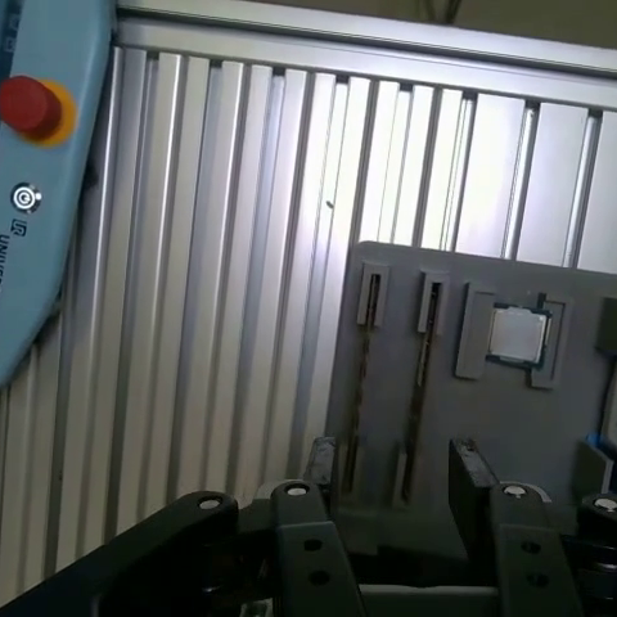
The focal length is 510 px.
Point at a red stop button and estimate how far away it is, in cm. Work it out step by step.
Pixel: (28, 106)
Endpoints: (13, 129), (43, 84)
Size in pixels = sqrt((43 - 13)^2 + (129 - 84)^2) = 54 px
True size: about 2.9 cm
Distance from the camera = focal length * true size / size in pixels = 510 * 2.9 / 54 = 27.4 cm
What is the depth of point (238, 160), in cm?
31.9
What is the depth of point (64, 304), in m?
0.330
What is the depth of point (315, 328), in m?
0.329
